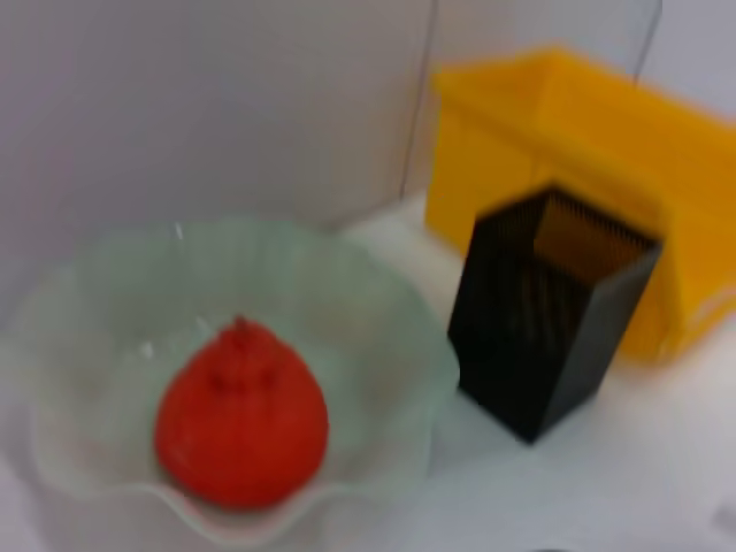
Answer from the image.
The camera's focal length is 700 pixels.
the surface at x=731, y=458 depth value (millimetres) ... 359
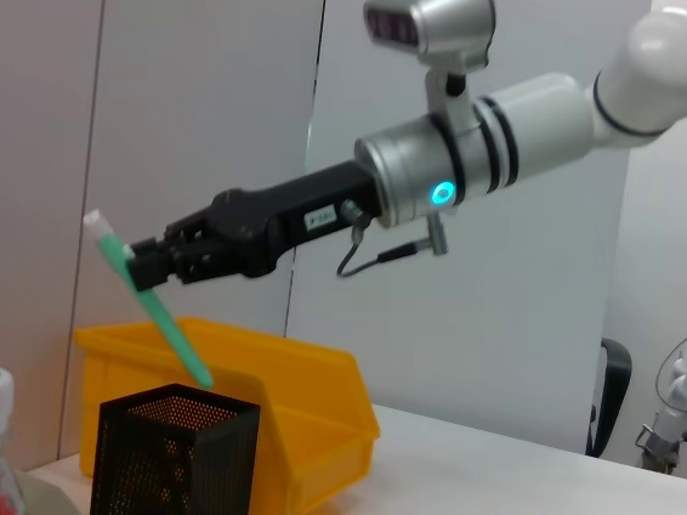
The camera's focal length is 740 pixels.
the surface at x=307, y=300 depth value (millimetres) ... 984
